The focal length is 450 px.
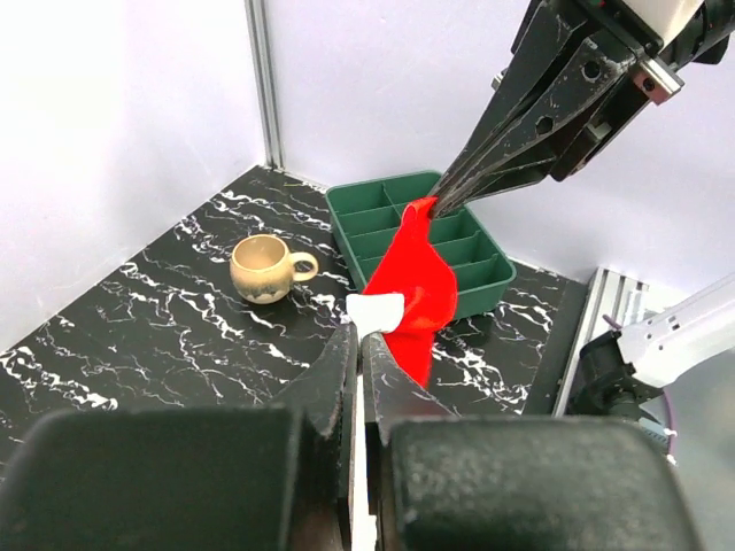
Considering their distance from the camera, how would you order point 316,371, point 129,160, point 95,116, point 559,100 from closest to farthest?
point 316,371
point 559,100
point 95,116
point 129,160

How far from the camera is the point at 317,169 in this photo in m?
1.009

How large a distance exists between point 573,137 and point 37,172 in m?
0.672

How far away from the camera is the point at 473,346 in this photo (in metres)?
0.700

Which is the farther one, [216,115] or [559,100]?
[216,115]

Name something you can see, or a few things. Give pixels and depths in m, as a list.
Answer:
- tan mug [265,266]: 0.729 m

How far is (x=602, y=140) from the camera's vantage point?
0.241m

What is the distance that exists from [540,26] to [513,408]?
0.541 meters

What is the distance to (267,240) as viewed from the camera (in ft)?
2.373

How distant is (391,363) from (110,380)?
25.94 inches

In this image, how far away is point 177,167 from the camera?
818 mm

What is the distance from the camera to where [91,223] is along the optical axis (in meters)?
0.706

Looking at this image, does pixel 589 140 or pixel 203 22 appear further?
pixel 203 22

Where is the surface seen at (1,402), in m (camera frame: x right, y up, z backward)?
(-0.503, -0.168, -0.606)

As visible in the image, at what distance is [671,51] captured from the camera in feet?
0.716

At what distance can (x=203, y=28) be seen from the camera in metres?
0.748

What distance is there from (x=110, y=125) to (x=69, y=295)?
0.281m

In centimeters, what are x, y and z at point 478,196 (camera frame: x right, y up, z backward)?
(6.6, 5.0, -27.2)
